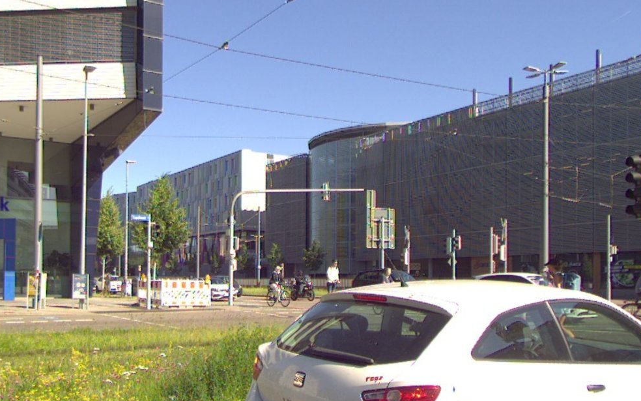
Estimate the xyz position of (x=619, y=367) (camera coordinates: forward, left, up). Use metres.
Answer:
(4.29, -1.85, -1.02)

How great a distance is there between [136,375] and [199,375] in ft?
4.37

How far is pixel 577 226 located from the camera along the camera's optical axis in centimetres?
7556

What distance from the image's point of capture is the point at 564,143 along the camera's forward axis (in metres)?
77.6

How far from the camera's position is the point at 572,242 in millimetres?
75749

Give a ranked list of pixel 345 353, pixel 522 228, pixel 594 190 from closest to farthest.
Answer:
pixel 345 353
pixel 594 190
pixel 522 228

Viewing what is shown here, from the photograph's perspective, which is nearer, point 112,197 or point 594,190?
point 112,197

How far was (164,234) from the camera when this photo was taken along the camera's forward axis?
1459 inches

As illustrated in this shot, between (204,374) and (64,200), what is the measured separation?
101 ft

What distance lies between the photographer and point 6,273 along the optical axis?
29.4 meters

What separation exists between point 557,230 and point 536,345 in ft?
254

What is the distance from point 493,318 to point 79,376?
187 inches

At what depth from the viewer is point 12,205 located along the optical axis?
32.7m

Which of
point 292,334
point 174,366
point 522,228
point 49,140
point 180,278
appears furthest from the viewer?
point 522,228

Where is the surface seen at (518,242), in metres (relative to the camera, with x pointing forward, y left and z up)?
(81.17, -23.12, -5.01)

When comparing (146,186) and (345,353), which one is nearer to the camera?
(345,353)

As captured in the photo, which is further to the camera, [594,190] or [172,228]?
[594,190]

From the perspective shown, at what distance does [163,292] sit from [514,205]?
208ft

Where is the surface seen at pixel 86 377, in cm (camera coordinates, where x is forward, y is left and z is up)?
(709, 273, -199)

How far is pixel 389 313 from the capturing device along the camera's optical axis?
391 centimetres

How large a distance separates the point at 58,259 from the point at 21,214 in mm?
3110

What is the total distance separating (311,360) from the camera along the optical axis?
3490mm

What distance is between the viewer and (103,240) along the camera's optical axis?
4466 cm
